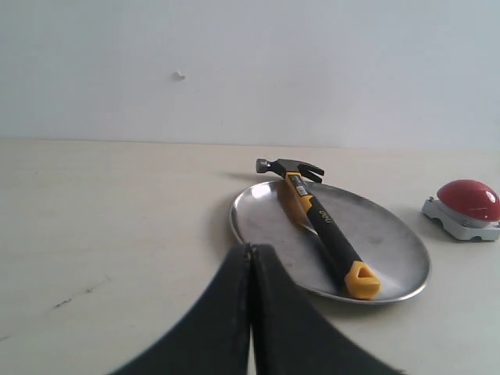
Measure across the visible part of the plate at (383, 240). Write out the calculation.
Real size ≈ 25.6 cm
Opposite edges: (230, 208), (429, 274)
Apparent size = sqrt((429 - 230)^2 + (274 - 208)^2) = 210 px
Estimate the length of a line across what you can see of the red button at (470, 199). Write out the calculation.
Real size ≈ 5.4 cm
Opposite edges: (465, 214), (477, 181)
Apparent size = sqrt((477 - 465)^2 + (214 - 181)^2) = 35 px
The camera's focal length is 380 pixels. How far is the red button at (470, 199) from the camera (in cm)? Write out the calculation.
Depth = focal length * real size / apparent size = 380 * 5.4 / 35 = 58.6 cm
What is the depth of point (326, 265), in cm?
46.1
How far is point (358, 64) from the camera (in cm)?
74.0
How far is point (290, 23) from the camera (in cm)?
65.5
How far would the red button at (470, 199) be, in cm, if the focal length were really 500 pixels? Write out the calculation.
Depth = focal length * real size / apparent size = 500 * 5.4 / 35 = 77.1 cm
